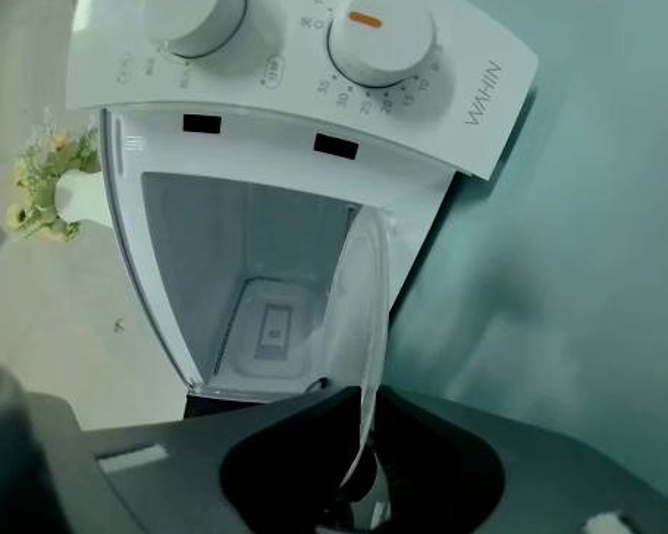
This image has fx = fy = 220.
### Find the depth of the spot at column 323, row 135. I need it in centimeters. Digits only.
11.9

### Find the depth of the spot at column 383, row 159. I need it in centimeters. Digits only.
12.6

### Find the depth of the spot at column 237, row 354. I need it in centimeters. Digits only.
33.7

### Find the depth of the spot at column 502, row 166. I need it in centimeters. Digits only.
10.3

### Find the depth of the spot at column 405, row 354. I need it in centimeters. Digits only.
18.5

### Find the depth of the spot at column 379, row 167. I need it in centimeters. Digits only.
12.9

